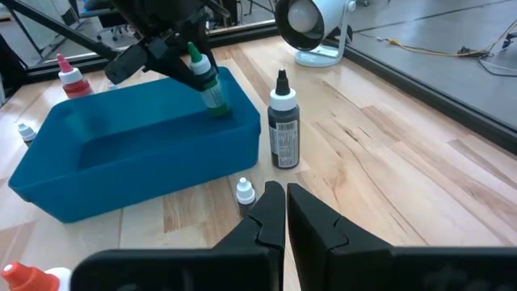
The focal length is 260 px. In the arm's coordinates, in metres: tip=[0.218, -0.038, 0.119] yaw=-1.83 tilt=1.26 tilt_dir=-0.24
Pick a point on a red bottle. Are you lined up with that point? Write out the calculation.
Red bottle: pixel (76, 85)
Where the gripper would land if it went straight down: below the picture
Gap right in the picture ≈ -0.292 m
Gap up in the picture ≈ 0.288 m
Picture right, in the arm's axes = (cos(yaw), sin(yaw)) = (cos(-1.83), sin(-1.83)) = (-0.256, -0.967)
Picture up, in the arm's axes = (-sin(yaw), cos(yaw)) = (0.967, -0.256)
Move = gap right × picture right + gap up × picture up = -0.292 × (-0.256, -0.967) + 0.288 × (0.967, -0.256) = (0.353, 0.209) m
Target = tip + move = (0.218, -0.038) + (0.353, 0.209) = (0.571, 0.171) m
Distance to move = √(0.353² + 0.209²) = 0.410 m
Lined up (within 0.02 m)? 0.410 ≥ 0.02, so no
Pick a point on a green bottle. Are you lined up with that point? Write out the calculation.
Green bottle: pixel (212, 95)
Where the gripper would land if it went straight down: below the picture
Gap right in the picture ≈ -0.087 m
Gap up in the picture ≈ 0.278 m
Picture right, in the arm's axes = (cos(yaw), sin(yaw)) = (cos(-1.83), sin(-1.83)) = (-0.256, -0.967)
Picture up, in the arm's axes = (-sin(yaw), cos(yaw)) = (0.967, -0.256)
Move = gap right × picture right + gap up × picture up = -0.087 × (-0.256, -0.967) + 0.278 × (0.967, -0.256) = (0.291, 0.013) m
Target = tip + move = (0.218, -0.038) + (0.291, 0.013) = (0.509, -0.025) m
Distance to move = √(0.291² + 0.013²) = 0.291 m
Lined up (within 0.02 m)? 0.291 ≥ 0.02, so no
